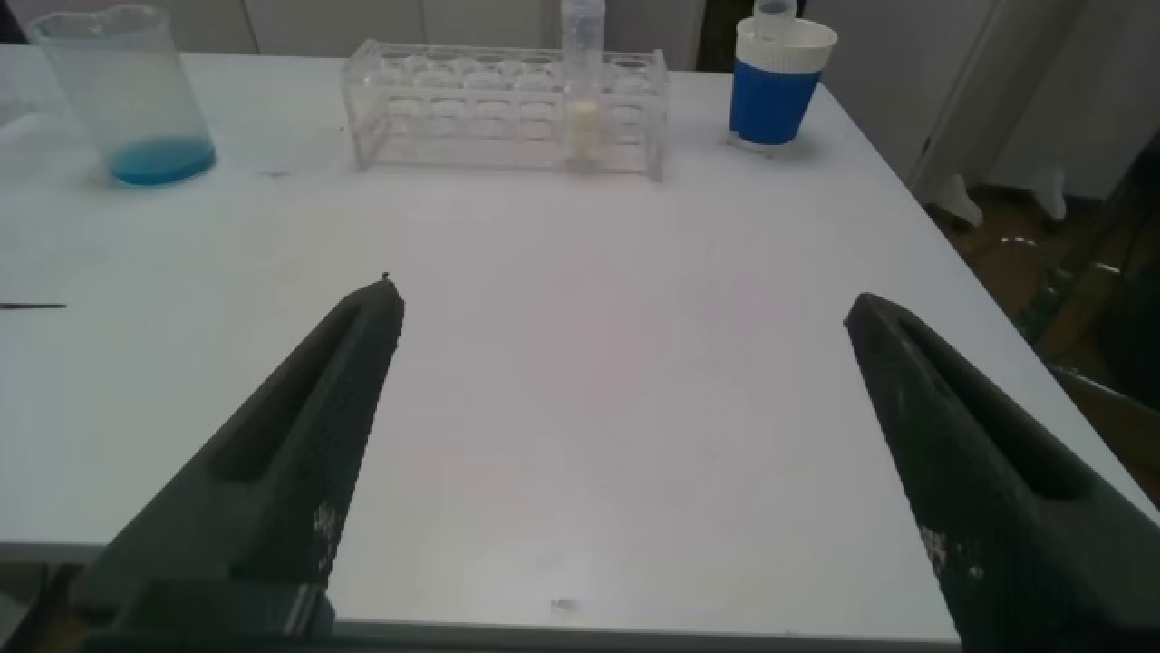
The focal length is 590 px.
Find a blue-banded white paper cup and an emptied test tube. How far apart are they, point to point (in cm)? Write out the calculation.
Blue-banded white paper cup: at (780, 66), depth ≈ 44.8 cm
Emptied test tube: at (582, 151), depth ≈ 45.9 cm
Gap across the image ≈ 16.4 cm
Depth gap = 45.9 - 44.8 = 1.1 cm
Total distance = √(gap across the image² + depth gap²) = √(16.4² + 1.1²) = 16.4 cm
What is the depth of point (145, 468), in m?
0.258
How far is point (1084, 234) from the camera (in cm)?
97.7
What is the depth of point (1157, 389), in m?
1.187
